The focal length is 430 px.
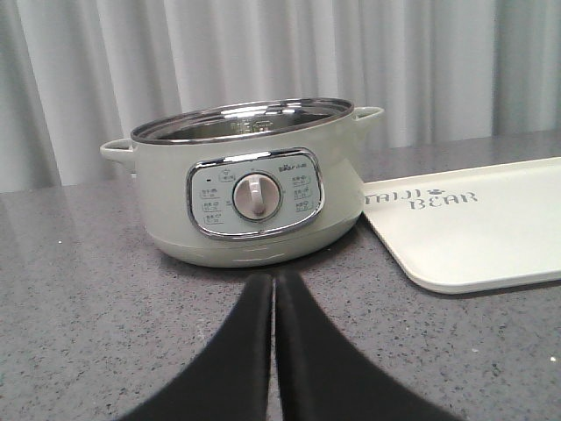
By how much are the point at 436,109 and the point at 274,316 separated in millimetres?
800

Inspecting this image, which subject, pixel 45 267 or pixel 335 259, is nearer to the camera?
pixel 335 259

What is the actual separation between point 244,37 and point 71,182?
0.42m

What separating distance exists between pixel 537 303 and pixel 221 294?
0.24m

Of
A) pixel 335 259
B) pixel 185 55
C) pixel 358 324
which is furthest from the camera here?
pixel 185 55

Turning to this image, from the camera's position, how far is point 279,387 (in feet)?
0.36

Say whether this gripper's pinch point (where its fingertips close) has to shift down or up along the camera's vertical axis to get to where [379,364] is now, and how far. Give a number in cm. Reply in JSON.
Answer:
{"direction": "down", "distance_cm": 7.9}

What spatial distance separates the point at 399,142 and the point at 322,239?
474 mm

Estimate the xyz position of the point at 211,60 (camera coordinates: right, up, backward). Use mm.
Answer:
(-107, 242, -799)

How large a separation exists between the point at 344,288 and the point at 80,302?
23.8 centimetres

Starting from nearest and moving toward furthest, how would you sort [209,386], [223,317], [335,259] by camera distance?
[209,386] → [223,317] → [335,259]

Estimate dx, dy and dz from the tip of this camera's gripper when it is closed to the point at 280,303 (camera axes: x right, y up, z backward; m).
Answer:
(0.002, 0.005, 0.021)

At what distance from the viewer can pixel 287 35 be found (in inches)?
30.67

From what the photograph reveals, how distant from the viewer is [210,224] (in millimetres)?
369

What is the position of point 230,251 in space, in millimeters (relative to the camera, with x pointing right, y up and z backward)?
(-35, -51, -380)

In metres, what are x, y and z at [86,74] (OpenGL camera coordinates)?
(-0.341, 0.222, -0.817)

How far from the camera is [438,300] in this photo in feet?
1.10

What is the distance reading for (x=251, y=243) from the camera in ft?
1.23

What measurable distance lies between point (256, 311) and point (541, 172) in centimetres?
58.4

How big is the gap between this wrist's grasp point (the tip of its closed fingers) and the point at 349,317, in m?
0.22

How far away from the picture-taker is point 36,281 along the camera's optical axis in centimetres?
45.3

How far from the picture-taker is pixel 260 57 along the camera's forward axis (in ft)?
2.49

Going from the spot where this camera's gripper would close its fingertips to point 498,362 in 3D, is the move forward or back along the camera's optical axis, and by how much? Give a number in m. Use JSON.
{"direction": "forward", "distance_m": 0.147}

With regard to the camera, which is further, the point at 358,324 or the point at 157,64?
the point at 157,64

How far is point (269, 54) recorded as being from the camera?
2.516 feet

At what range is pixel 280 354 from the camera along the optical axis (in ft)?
0.33

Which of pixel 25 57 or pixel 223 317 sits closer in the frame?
pixel 223 317
